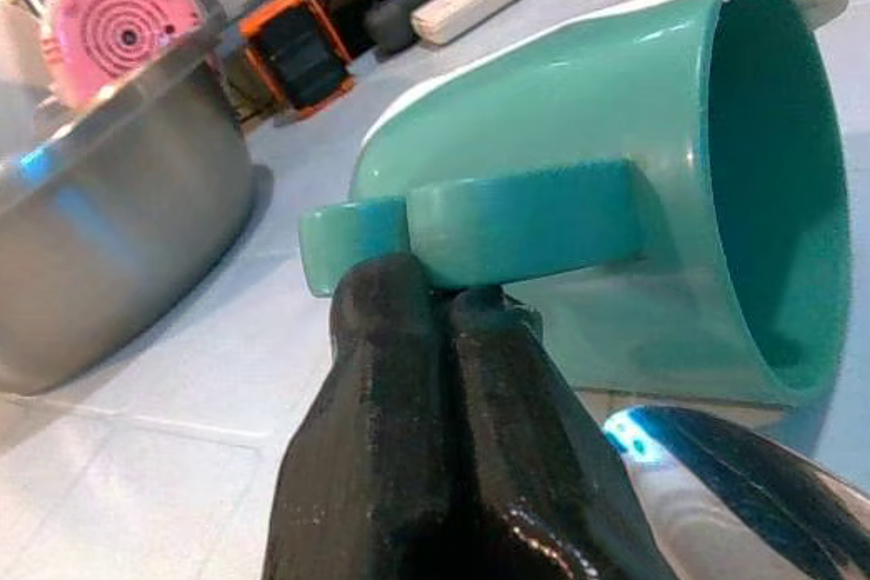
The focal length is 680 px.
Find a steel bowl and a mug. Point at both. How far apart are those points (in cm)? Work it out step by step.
Steel bowl: at (37, 240), depth ~ 31.5 cm
Mug: at (634, 167), depth ~ 10.3 cm
Offset in the image plane ~ 19.8 cm
Depth offset = 31.5 - 10.3 = 21.2 cm
Total distance = sqrt(offset in the image plane**2 + depth offset**2) = sqrt(19.8**2 + 21.2**2) = 29.0 cm
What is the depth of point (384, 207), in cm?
10.4
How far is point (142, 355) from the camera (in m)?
0.353
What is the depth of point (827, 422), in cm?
13.3
